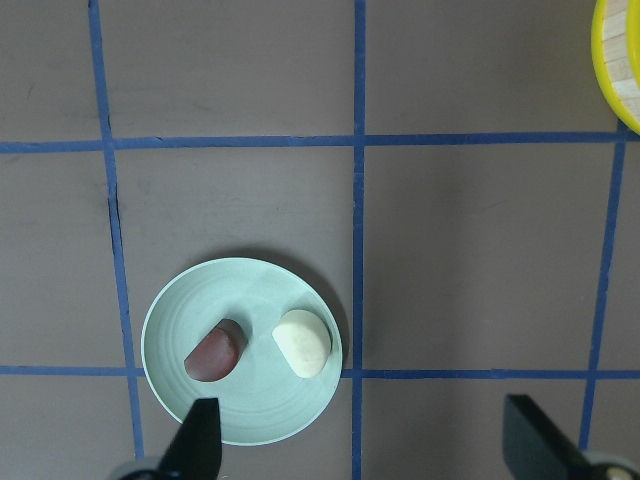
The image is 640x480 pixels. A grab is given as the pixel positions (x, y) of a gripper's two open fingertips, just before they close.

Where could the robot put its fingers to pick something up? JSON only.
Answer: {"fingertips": [[276, 346], [318, 275]]}

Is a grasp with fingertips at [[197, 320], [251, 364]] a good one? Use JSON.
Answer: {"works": true}

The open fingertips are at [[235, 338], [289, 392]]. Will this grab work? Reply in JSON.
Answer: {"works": false, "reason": "finger_hits_object"}

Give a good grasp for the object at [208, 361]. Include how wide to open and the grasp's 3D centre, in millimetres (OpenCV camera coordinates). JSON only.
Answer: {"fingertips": [[197, 326], [245, 365]], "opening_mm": 63, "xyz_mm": [-104, 109, 470]}

